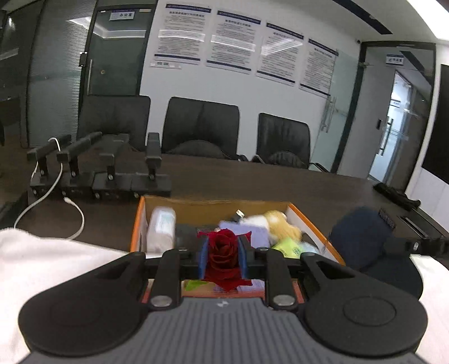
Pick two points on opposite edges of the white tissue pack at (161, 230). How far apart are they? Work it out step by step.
Real span ≈ 4.3 cm
Endpoints: (147, 230), (175, 231)
Span in the image = sqrt((175 - 147)^2 + (231 - 230)^2) = 28 px
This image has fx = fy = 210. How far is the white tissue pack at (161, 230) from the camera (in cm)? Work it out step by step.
Depth = focal length * real span / span in the image = 210 * 4.3 / 28 = 32.2 cm
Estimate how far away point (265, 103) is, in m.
2.65
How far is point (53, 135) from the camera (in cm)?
228.3
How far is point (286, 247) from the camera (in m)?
0.33
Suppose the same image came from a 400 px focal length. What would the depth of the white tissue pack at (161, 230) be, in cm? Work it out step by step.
Depth = focal length * real span / span in the image = 400 * 4.3 / 28 = 61.4 cm
